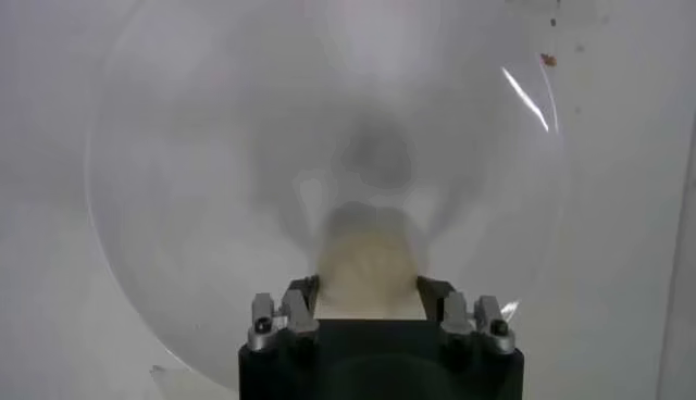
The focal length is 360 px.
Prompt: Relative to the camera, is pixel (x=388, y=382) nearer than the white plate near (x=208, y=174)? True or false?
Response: True

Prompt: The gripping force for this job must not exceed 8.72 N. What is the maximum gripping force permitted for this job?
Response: The maximum permitted gripping force is 8.72 N.

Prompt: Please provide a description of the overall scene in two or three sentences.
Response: A black gripper with silver-coloured joints extends into view from the bottom edge, with a pale cream-coloured object between its jaws. Beneath it is a large, round, pale dish-like item with shiny highlights along its rim, resting on a whitish surface. Soft grey shadows fall across the middle, and a few small dark or reddish-brown specks are visible near the upper right.

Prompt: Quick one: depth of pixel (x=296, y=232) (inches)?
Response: 9.8 inches

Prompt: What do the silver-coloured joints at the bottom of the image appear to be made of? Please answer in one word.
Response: Metal

